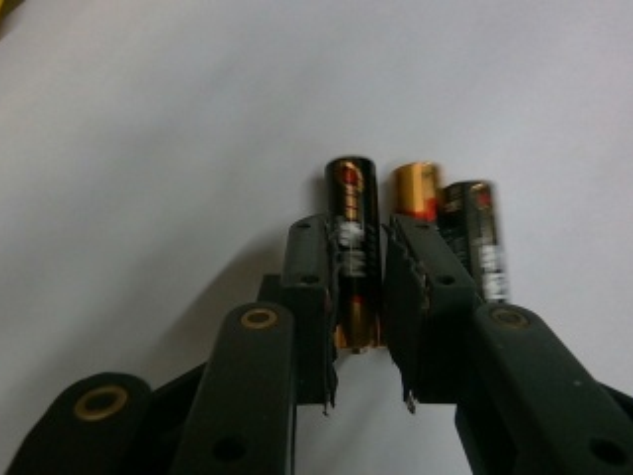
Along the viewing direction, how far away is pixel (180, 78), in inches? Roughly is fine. 5 in
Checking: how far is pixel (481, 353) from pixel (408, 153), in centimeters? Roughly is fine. 8 cm
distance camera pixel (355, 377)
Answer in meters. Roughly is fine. 0.11 m
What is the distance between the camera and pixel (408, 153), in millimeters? 128 mm
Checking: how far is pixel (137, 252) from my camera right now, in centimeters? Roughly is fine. 12 cm
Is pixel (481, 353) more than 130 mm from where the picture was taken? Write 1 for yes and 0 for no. 0
